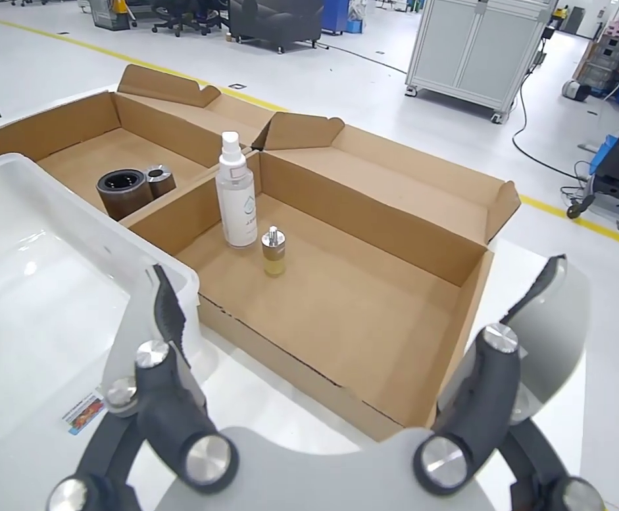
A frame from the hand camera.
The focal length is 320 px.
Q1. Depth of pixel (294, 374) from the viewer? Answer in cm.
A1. Looks like 27.1 cm.

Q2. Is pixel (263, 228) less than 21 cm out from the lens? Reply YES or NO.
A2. NO.

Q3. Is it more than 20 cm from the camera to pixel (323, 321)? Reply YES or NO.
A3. YES.

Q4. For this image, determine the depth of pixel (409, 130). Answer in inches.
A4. Looks like 84.8 in.

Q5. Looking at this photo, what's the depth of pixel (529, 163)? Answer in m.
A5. 1.876 m or so.

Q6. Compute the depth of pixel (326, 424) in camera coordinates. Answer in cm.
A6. I'd estimate 26.8 cm.

